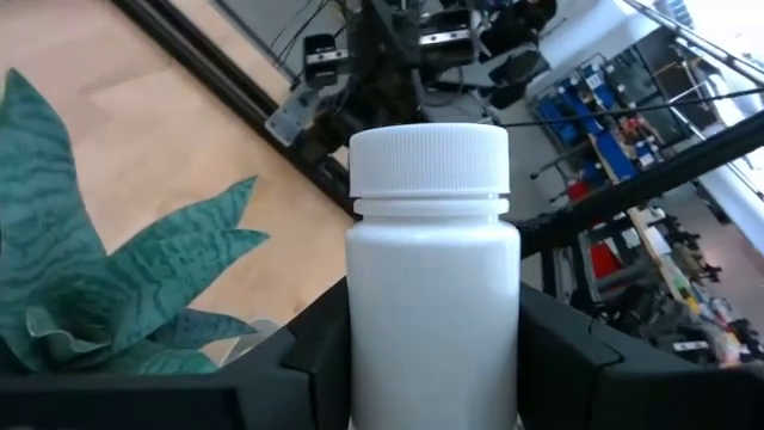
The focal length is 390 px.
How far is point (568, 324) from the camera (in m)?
0.073
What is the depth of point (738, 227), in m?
4.357
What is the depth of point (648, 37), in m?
4.564
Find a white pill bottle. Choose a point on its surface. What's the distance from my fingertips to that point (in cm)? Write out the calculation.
Where the fingertips would meet: pixel (421, 286), depth ≈ 11.0 cm
White pill bottle: pixel (432, 263), depth ≈ 7.5 cm
Forward = object depth - fingertip depth = 7.5 - 11.0 = -3.5 cm
Right of the fingertips ≈ -0.1 cm
Down from the fingertips ≈ -1.0 cm
Straight-line distance = √(forward² + right² + down²) = √((-3.5)² + (-0.1)² + (-1.0)²) = 3.6 cm
